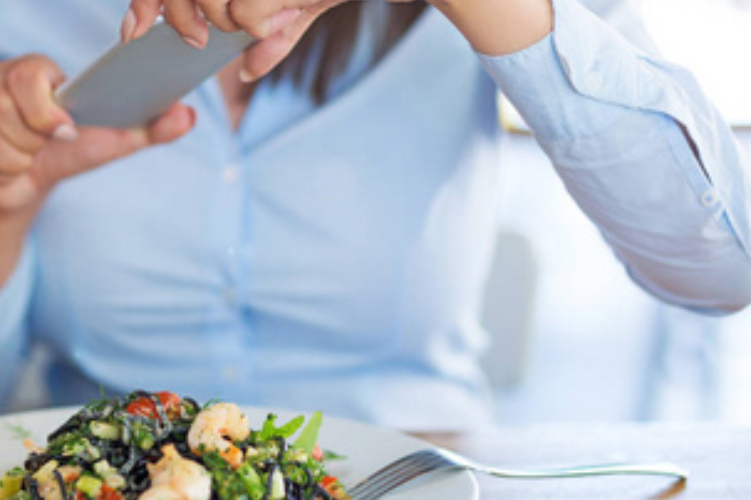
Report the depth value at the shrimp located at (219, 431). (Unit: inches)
37.2 in
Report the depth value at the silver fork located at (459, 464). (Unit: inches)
38.7 in
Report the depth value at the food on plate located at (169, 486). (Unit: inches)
35.3 in
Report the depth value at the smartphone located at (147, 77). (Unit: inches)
43.3 in
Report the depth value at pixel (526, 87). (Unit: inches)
43.5 in
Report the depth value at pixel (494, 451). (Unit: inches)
43.2 in
